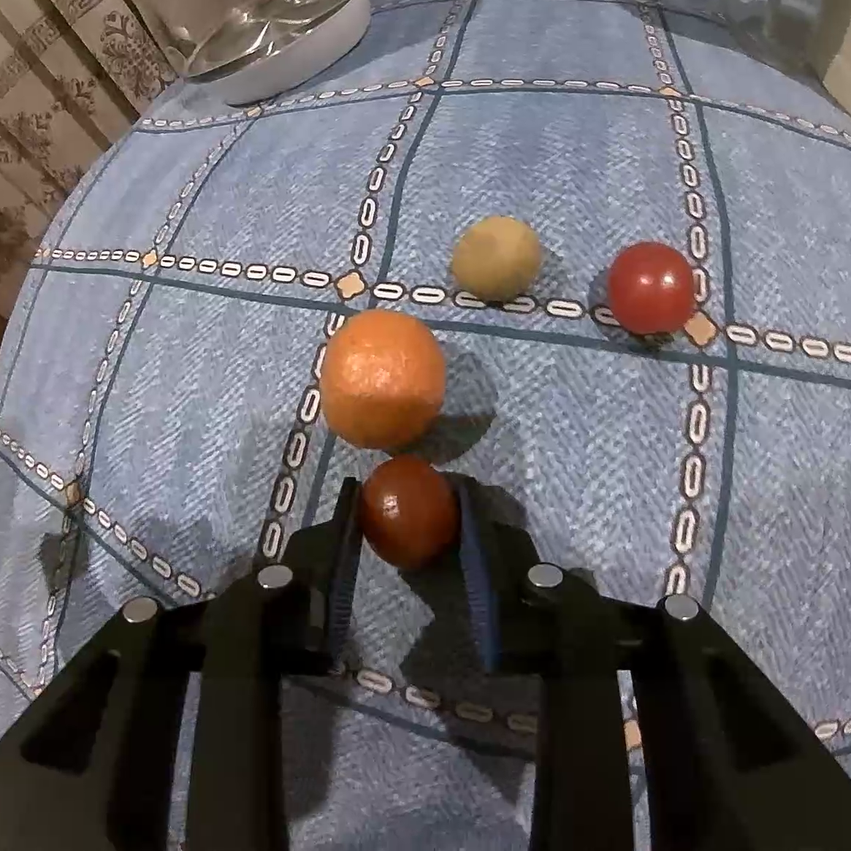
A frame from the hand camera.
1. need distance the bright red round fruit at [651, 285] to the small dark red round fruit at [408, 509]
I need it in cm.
9.1cm
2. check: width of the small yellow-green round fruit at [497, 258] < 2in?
yep
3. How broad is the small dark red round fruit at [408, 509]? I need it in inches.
1.0in
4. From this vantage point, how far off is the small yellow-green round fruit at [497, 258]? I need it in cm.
13.2cm
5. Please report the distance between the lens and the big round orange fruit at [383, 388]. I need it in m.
0.116m
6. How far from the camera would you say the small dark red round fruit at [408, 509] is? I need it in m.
0.109m
